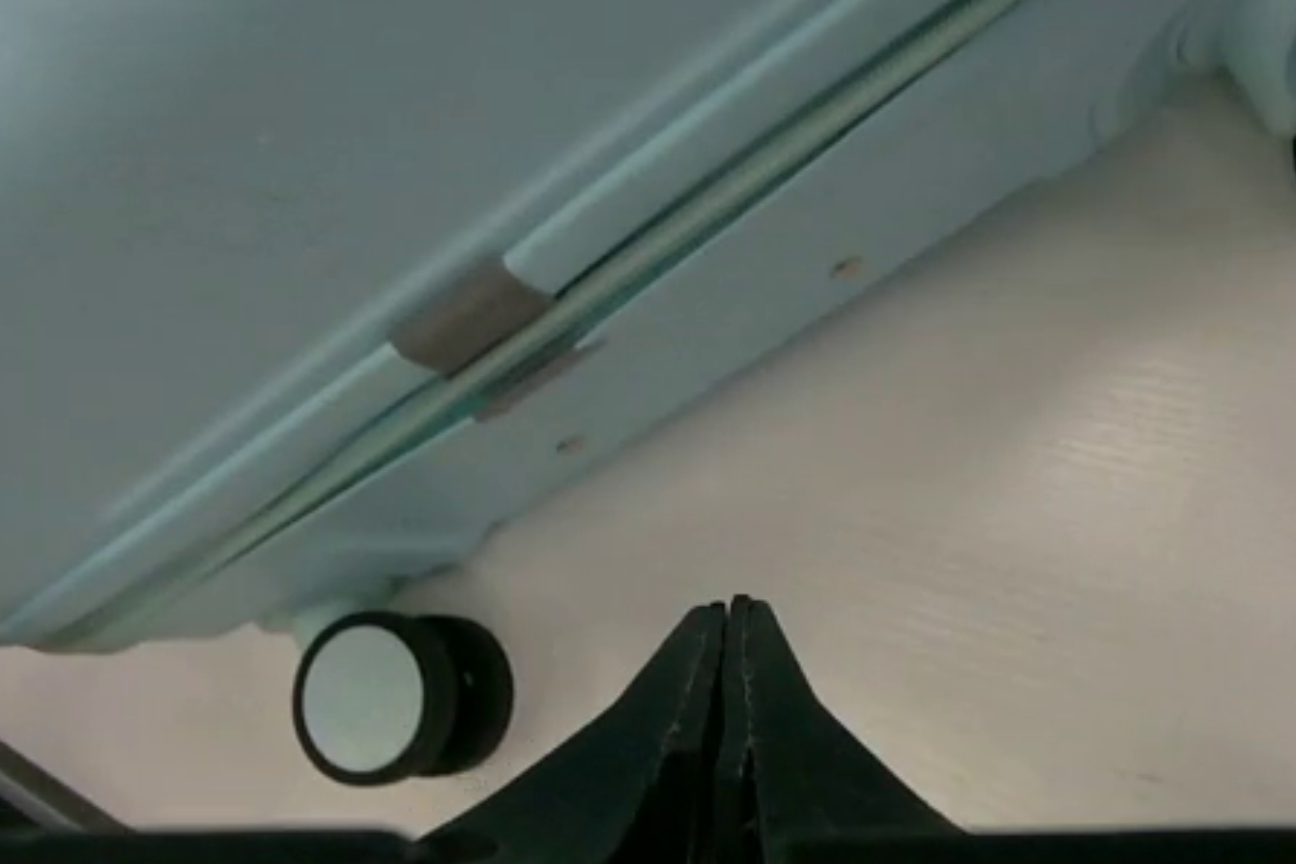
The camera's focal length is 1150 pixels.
(1) To drag the caster wheel at (401, 697) toward the centre of the photo, which way should it be pulled, right or left?
Solution: right
(2) If a crop mistakenly cut the caster wheel at (401, 697) out of the photo, which half was kept, right or left?
Solution: right
